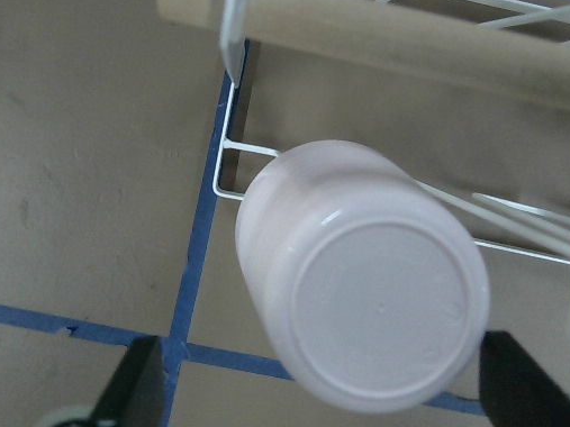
Going sideways, which direction moves the gripper toward the wooden dowel at [389, 27]: right or left?
Right
where is the IKEA cup at [367, 321] relative to the wooden dowel at [389, 27] in camera left/right, up/down, forward/back terms? Answer in cm.
0.1 centimetres left; 6.6 centimetres down; 2.1 centimetres forward
